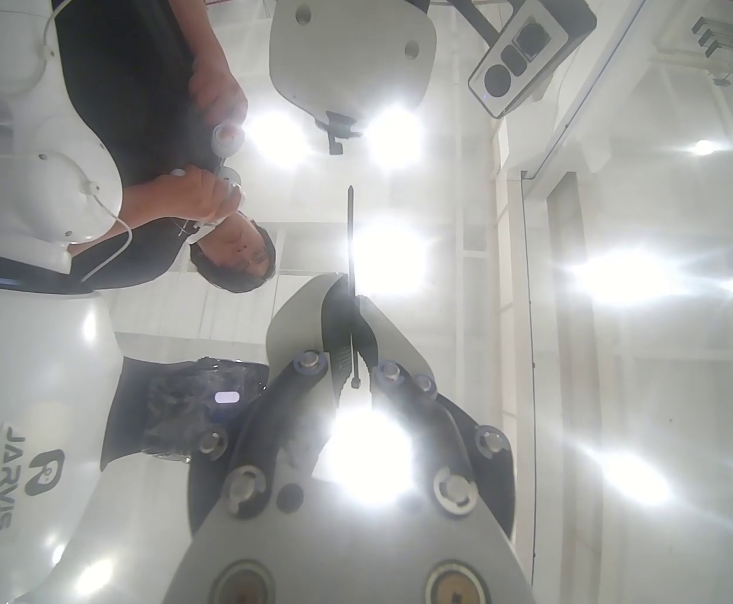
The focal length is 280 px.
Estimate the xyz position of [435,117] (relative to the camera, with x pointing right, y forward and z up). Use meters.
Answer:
(1.346, 5.470, 3.600)

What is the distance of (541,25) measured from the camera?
130mm

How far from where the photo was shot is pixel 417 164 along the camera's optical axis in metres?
5.441

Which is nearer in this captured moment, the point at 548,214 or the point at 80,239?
the point at 80,239

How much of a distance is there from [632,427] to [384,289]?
3.784 metres

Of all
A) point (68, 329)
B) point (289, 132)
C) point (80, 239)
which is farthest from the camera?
point (289, 132)

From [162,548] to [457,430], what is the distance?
16.790ft

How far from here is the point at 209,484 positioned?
61mm

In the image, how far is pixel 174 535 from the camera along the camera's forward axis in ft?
10.633

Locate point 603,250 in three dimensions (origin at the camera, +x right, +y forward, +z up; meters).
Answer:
(3.425, 4.055, 0.742)

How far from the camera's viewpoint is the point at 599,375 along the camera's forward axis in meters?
3.789

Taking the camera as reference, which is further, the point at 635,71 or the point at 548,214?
the point at 548,214

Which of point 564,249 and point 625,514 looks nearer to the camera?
point 625,514

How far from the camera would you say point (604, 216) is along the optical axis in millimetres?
4103

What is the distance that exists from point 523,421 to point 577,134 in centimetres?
425.2

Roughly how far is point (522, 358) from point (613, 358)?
1.118m

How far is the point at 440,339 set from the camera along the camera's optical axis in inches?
188.26

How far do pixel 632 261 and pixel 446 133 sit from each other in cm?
383.4

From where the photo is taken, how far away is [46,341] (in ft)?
0.662

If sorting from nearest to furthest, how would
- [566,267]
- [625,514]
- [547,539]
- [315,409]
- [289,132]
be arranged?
1. [315,409]
2. [625,514]
3. [547,539]
4. [566,267]
5. [289,132]

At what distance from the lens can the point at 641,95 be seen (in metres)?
3.518

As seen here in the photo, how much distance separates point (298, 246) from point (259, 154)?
219.4 centimetres

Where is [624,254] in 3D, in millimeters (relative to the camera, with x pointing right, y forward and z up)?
(3458, 3725, 632)
